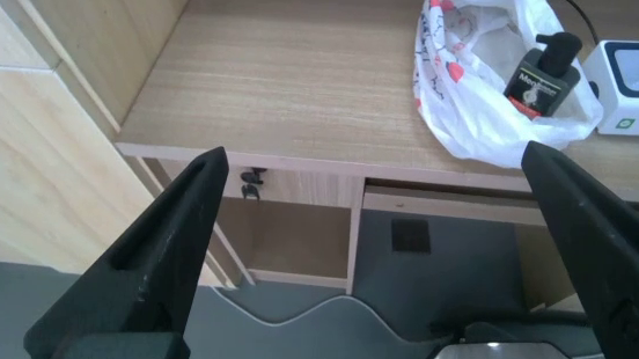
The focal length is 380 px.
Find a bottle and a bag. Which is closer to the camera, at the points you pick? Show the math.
Bottle: pixel (544, 79), depth ≈ 41.4 cm
Bag: pixel (485, 14), depth ≈ 59.3 cm
Comparison: 41.4 < 59.3
Closer: bottle
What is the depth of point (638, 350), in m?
0.08
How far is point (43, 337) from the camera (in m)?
0.07
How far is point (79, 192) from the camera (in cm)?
60.2
